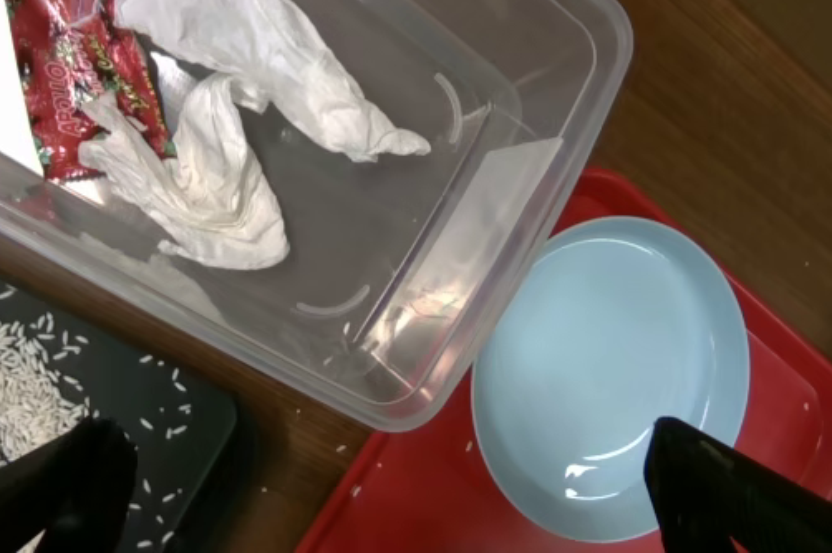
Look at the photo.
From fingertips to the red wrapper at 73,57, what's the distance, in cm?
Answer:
23.3
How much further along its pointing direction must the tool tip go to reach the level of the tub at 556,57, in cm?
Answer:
18.2
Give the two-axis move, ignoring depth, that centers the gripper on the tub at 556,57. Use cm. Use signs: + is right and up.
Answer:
[+7.4, +4.7]
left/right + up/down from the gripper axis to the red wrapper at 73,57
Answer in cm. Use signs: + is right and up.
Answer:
[-14.0, +4.8]
